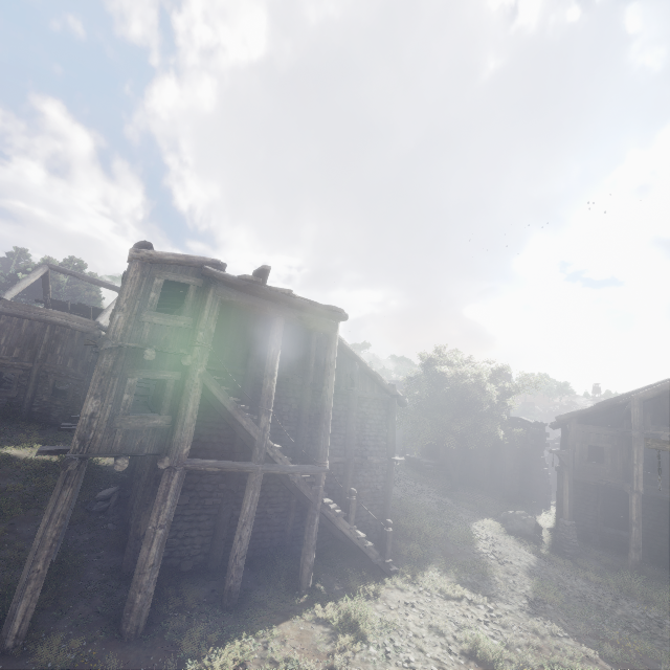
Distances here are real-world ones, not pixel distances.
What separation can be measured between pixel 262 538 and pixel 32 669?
6.54 meters

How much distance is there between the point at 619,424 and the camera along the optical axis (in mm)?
19156

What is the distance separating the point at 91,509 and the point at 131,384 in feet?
24.6

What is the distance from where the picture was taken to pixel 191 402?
30.9 feet

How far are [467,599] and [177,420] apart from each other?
11511 millimetres

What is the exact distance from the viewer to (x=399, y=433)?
5491 cm

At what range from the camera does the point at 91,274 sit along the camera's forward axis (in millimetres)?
79062

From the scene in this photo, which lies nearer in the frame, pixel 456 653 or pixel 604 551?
pixel 456 653

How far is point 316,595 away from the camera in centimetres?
1051

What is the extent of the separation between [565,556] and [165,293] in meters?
22.6

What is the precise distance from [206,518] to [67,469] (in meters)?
5.14

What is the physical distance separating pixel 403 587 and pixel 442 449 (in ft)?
77.0

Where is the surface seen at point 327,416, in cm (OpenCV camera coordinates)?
(-28, 285, 1178)

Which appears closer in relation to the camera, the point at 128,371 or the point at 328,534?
the point at 128,371

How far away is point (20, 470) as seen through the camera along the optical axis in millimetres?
13812

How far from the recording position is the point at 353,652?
8.39 m

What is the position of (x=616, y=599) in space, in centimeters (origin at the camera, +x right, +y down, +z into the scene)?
(1118, 1052, 1333)

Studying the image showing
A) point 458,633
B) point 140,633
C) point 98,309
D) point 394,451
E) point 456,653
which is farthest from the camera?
point 98,309

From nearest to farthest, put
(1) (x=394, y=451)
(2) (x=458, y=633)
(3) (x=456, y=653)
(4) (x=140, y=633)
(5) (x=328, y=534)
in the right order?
1. (4) (x=140, y=633)
2. (3) (x=456, y=653)
3. (2) (x=458, y=633)
4. (5) (x=328, y=534)
5. (1) (x=394, y=451)

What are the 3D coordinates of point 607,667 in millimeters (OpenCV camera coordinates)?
(7517, 9162, 9234)

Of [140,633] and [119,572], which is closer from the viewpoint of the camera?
[140,633]

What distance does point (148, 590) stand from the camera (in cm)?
830

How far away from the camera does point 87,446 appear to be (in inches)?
321
